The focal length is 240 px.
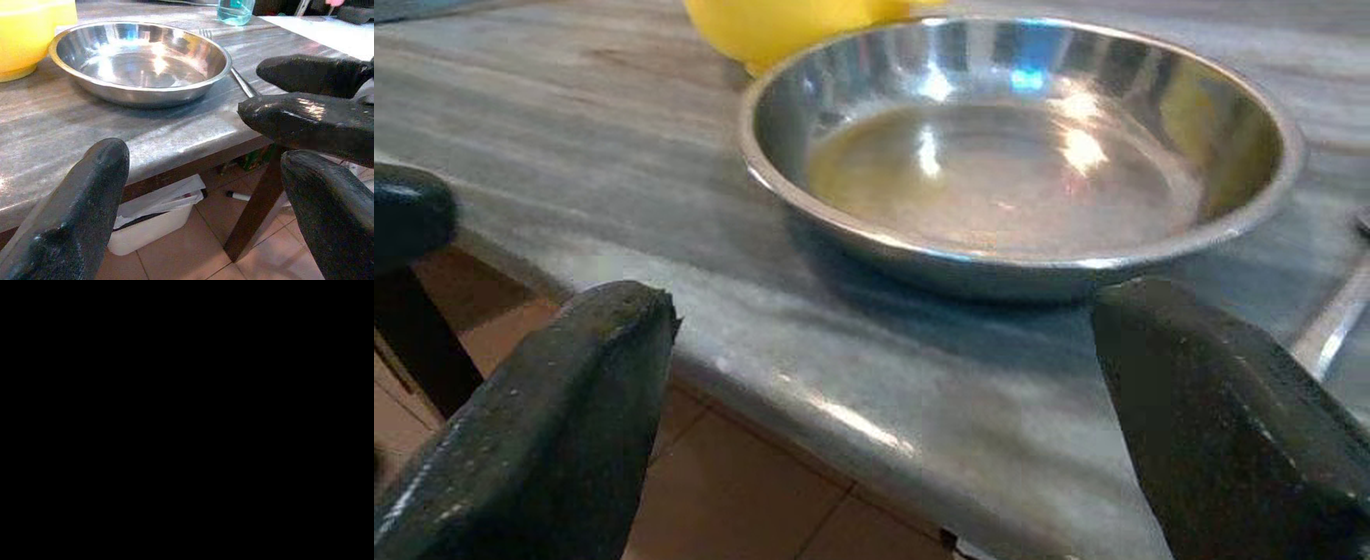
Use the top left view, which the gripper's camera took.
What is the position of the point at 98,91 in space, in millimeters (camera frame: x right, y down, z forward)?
(-71, -38, 183)

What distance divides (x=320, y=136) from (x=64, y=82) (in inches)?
8.33

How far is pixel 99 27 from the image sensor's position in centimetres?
25.0

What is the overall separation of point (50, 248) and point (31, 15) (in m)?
0.192

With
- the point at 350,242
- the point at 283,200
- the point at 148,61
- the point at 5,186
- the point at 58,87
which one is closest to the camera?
the point at 350,242

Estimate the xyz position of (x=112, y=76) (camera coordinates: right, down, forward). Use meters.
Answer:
(-0.078, -0.064, 0.235)

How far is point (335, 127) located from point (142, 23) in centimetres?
24.0

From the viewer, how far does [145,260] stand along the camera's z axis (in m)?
0.806

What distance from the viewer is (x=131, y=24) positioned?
10.51 inches

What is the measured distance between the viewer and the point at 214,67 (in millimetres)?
251

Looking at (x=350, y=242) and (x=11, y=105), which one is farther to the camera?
(x=11, y=105)

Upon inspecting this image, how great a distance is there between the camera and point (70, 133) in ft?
0.557

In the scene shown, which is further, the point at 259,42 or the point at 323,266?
the point at 259,42

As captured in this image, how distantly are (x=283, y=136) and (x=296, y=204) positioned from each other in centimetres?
4.5

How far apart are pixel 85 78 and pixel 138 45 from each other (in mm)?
115

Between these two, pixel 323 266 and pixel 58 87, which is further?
pixel 58 87

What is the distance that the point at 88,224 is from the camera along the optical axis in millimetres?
64

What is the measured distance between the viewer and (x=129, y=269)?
0.780 m

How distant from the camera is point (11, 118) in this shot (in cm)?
17.4

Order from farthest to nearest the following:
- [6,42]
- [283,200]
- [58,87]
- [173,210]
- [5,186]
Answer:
[173,210], [283,200], [58,87], [6,42], [5,186]

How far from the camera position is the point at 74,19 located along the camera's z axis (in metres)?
0.222

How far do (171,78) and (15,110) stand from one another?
0.138m

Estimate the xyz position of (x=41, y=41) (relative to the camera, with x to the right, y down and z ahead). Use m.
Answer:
(-0.123, -0.082, 0.195)
